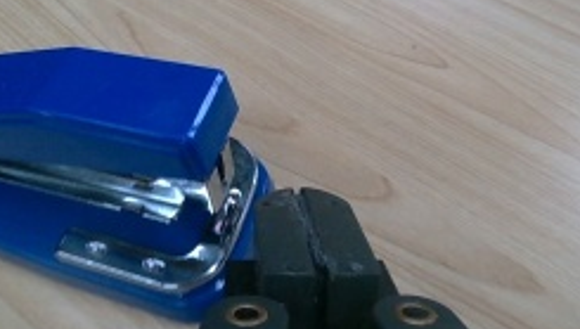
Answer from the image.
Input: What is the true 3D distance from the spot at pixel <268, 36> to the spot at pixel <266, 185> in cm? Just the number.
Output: 7.8
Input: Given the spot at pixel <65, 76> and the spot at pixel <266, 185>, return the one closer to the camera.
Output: spot at pixel <65, 76>
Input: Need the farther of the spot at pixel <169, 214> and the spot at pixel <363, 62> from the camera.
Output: spot at pixel <363, 62>
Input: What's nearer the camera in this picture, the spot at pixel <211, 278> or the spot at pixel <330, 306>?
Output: spot at pixel <330, 306>
